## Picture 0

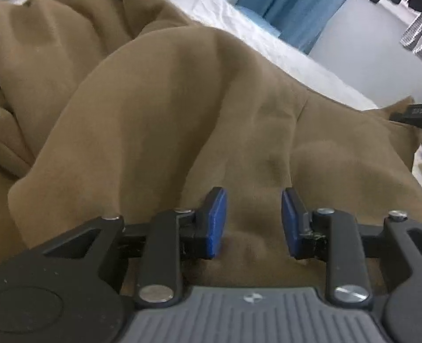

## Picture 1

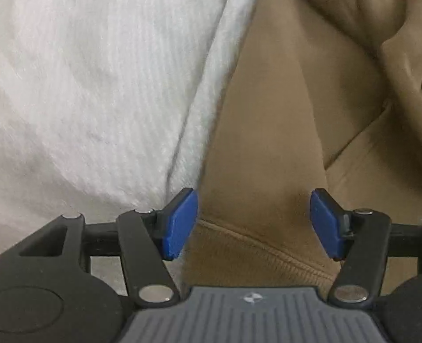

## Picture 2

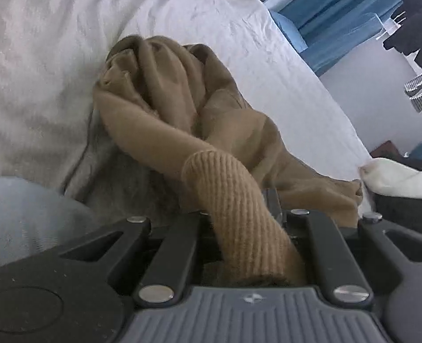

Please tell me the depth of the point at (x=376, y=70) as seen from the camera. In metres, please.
Roughly 2.4m from the viewpoint.
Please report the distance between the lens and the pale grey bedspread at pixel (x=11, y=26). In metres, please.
The pale grey bedspread at pixel (x=11, y=26) sits about 0.4m away.
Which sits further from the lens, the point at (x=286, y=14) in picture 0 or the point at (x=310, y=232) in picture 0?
The point at (x=286, y=14) in picture 0, by depth.
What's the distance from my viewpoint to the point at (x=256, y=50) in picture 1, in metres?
About 0.2m.
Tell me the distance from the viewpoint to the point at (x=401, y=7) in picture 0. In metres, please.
Maybe 1.9m.
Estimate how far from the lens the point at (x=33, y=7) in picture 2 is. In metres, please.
0.4m.
